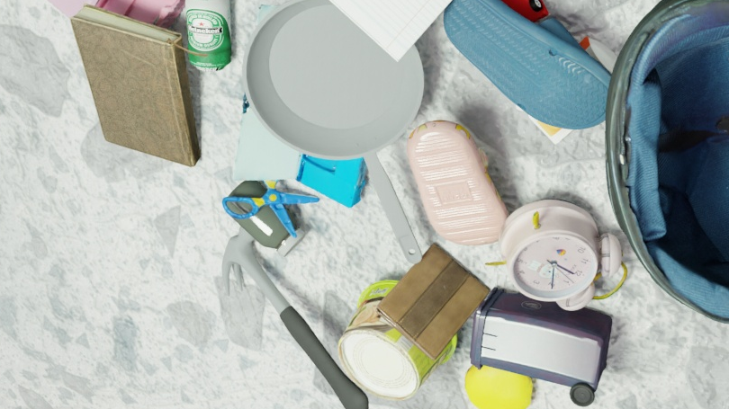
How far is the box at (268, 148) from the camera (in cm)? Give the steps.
Edge pixels: (276, 7), (276, 181)
Actual size ≈ 21.4 cm
Size in pixels = 181 - 7 = 174 px
Focal length ≈ 830 px
Depth = focal length × actual size / size in pixels = 830 × 21.4 / 174 = 102.1 cm
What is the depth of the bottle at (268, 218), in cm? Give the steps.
Edge pixels: (222, 203), (306, 232)
Actual size ≈ 12.0 cm
Size in pixels = √((306 - 222)² + (232 - 203)²) = 89 px
Depth = focal length × actual size / size in pixels = 830 × 12.0 / 89 = 111.9 cm
